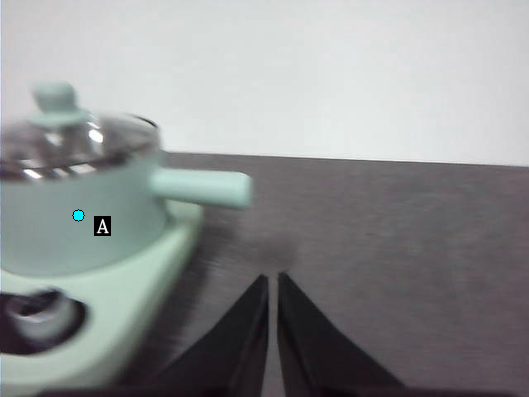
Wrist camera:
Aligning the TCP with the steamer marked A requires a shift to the left.
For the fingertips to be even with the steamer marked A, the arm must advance 15.1 centimetres.
